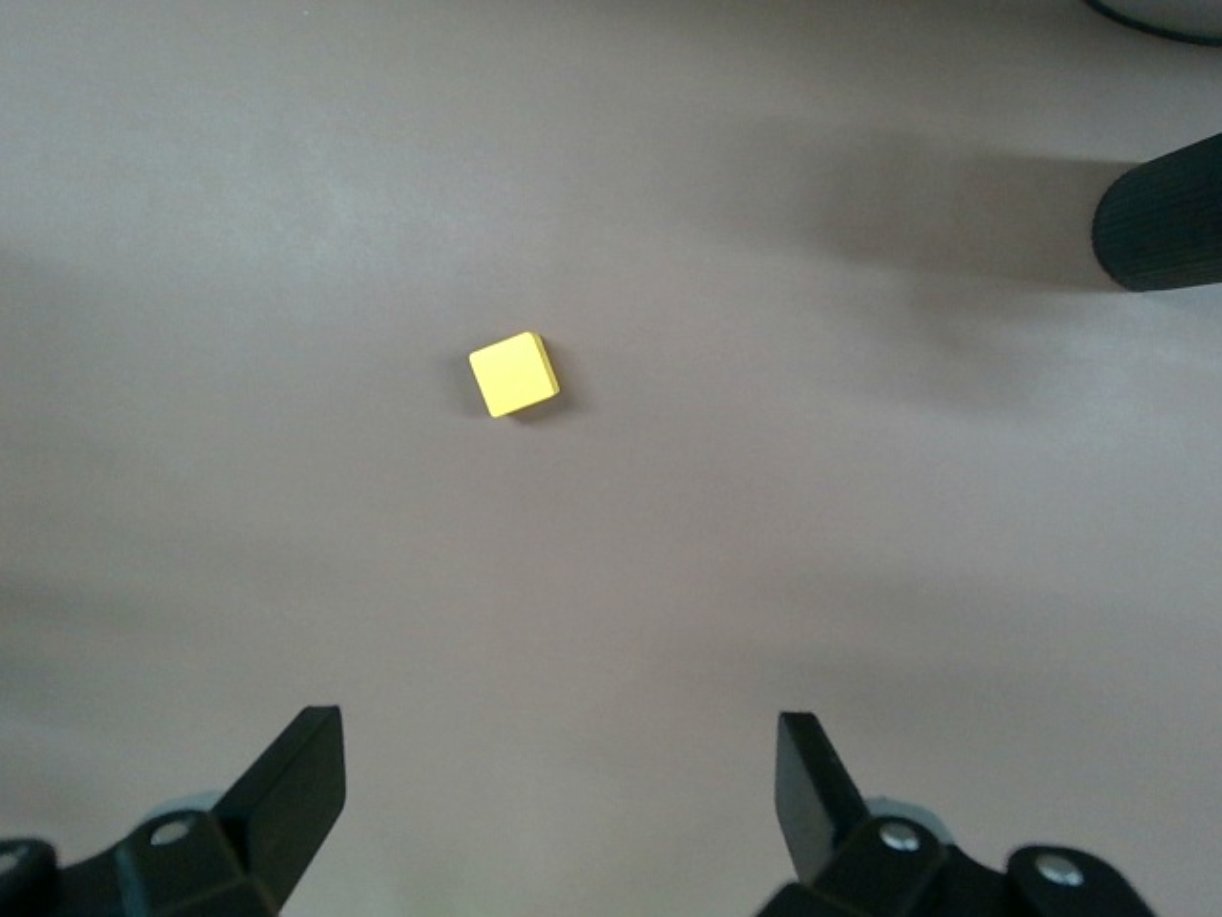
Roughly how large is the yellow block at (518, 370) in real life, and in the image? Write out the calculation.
Physical size ≈ 5.4 cm
Edges: (479, 387), (548, 359)
Apparent size = √((548 − 479)² + (387 − 359)²) = 74 px
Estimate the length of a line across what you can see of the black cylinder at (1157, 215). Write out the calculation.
Physical size ≈ 8.9 cm
Edges: (1157, 159), (1157, 289)
Apparent size = 289 − 159 = 130 px
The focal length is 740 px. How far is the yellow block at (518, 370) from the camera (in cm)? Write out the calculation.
Distance from the camera = focal length × physical size / apparent size = 740 × 5.4 / 74 = 54.0 cm
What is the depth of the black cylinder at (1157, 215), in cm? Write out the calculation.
Distance from the camera = focal length × physical size / apparent size = 740 × 8.9 / 130 = 50.7 cm
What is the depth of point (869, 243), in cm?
56.0
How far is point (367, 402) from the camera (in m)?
0.59
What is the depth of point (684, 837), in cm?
63.2
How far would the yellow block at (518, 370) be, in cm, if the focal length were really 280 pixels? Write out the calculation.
Distance from the camera = focal length × physical size / apparent size = 280 × 5.4 / 74 = 20.4 cm
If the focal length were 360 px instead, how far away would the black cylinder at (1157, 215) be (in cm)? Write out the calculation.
Distance from the camera = focal length × physical size / apparent size = 360 × 8.9 / 130 = 24.6 cm
